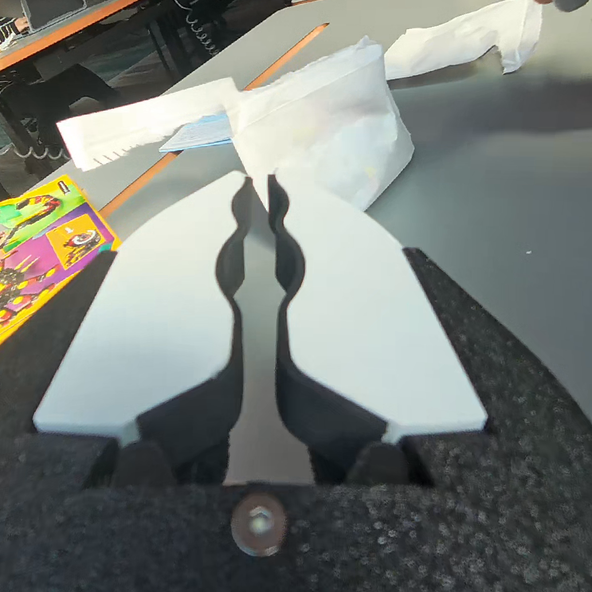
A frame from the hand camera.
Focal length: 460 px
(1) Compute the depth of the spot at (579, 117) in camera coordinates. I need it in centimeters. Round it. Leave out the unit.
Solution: 28
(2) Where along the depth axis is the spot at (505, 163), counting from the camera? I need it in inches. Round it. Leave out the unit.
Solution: 10
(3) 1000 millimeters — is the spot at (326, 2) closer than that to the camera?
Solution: yes
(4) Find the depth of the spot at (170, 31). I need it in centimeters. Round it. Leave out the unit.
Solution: 221
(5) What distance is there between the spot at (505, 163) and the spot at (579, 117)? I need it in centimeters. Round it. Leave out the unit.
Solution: 6
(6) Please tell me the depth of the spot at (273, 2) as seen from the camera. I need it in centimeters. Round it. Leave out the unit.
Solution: 371
